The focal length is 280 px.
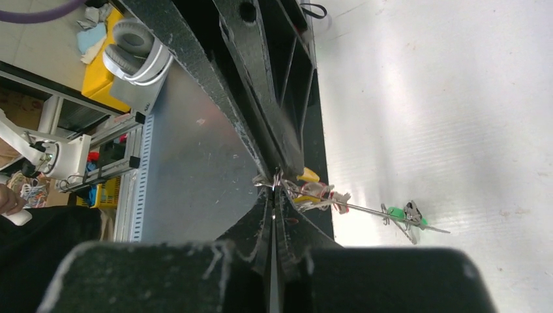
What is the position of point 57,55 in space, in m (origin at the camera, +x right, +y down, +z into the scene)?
(-1.691, -0.793, 2.142)

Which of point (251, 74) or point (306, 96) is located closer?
point (251, 74)

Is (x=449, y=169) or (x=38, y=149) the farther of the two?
(x=38, y=149)

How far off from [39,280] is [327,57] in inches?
35.79

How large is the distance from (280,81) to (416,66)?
29.9 cm

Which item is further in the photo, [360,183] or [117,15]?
[117,15]

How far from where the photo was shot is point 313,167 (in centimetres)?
42.2

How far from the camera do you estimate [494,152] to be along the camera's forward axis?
30.4 centimetres

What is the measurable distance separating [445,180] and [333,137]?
0.514 feet

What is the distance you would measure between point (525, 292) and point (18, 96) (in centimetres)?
302.9

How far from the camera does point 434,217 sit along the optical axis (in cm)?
32.0

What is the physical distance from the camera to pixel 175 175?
0.611m

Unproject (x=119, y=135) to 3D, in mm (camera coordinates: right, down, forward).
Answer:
(-451, -65, 798)

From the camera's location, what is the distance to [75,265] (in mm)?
32

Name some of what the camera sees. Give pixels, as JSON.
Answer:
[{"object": "keyring", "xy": [365, 208]}]

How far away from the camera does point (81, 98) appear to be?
89.81 inches

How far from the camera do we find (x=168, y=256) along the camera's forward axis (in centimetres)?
3.2

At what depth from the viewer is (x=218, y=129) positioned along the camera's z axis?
56.8 cm
